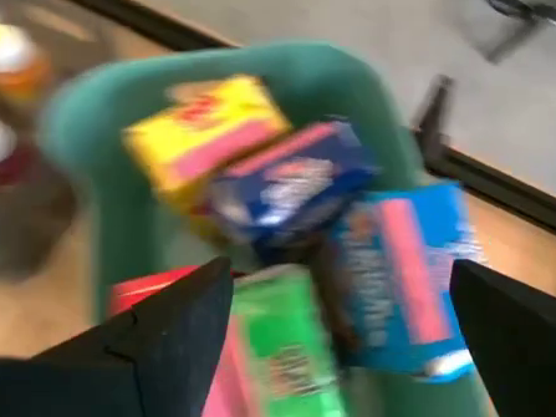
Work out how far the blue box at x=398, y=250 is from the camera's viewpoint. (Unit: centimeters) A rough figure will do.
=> 17
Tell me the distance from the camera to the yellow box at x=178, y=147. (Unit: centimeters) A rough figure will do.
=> 20
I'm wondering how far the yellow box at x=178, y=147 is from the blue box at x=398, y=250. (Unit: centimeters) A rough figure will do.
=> 12
